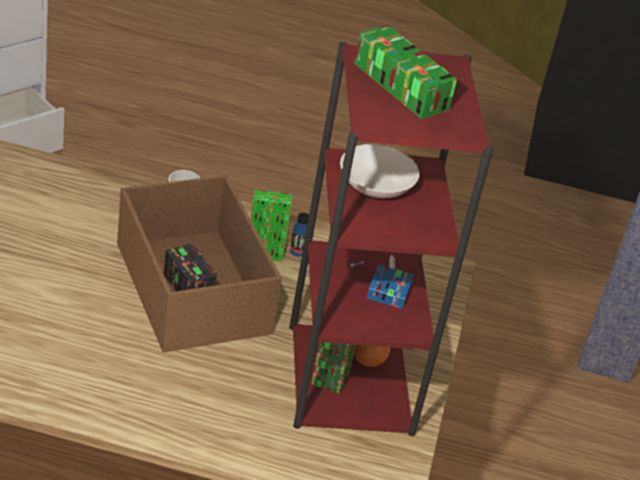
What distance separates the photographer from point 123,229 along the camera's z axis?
10.605 feet

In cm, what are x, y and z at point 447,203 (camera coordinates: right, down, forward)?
(25.4, -7.3, 276.4)

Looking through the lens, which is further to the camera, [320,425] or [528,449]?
[528,449]

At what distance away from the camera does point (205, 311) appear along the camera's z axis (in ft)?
9.90

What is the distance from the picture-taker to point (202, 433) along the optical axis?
2885 millimetres

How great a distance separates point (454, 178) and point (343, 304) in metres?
2.01

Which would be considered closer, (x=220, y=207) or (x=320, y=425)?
(x=320, y=425)

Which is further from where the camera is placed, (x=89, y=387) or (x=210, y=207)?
(x=210, y=207)

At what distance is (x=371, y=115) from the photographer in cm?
251.8

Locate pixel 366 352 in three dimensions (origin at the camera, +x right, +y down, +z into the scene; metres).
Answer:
(0.102, 0.247, 3.043)

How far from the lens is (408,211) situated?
272.5cm

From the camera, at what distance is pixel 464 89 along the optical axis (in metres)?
2.63

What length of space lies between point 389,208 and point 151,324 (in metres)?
0.69

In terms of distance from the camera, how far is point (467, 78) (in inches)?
104.88

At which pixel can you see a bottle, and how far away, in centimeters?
(299, 234), 332.6 centimeters

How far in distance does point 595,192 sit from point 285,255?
5.982 ft

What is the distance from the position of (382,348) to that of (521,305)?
4.491ft

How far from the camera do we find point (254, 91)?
5037 millimetres
